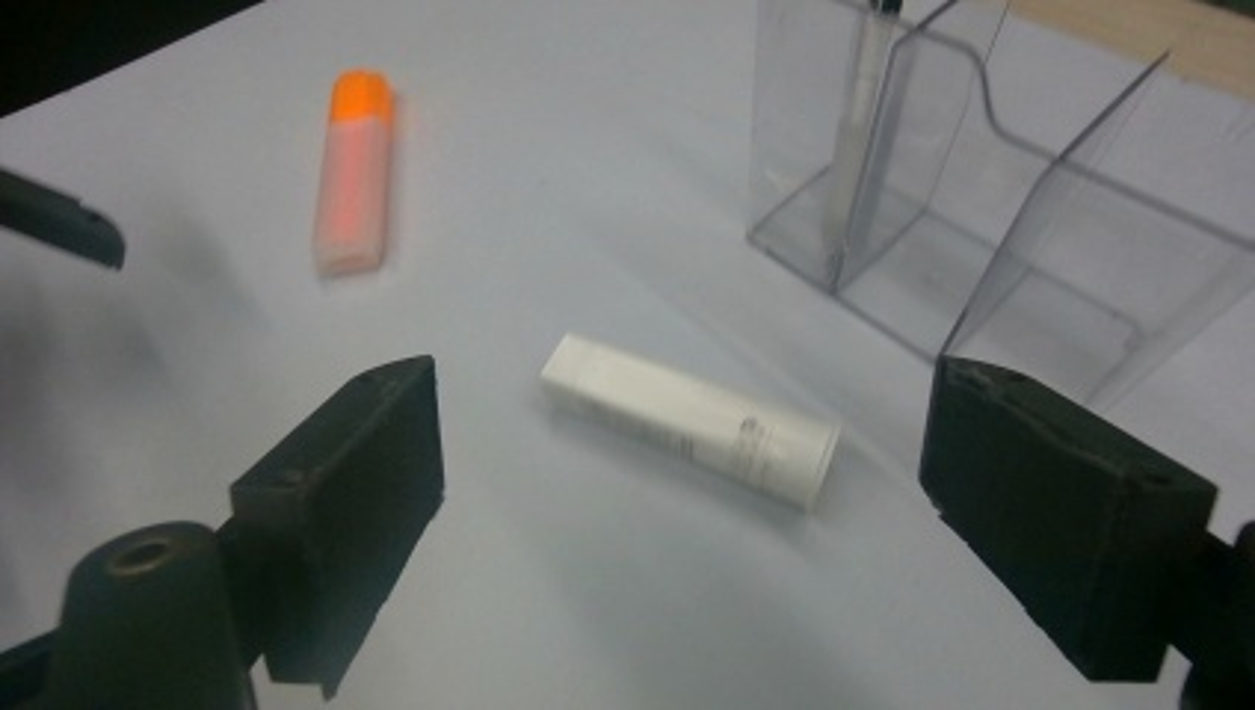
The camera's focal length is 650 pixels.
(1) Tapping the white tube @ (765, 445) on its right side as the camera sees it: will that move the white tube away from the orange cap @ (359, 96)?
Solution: no
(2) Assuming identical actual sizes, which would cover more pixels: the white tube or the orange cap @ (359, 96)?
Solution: the white tube
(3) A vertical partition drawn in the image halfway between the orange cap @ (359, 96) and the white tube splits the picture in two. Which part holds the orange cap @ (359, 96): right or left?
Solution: left
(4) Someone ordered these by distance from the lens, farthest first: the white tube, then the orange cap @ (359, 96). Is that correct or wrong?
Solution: wrong
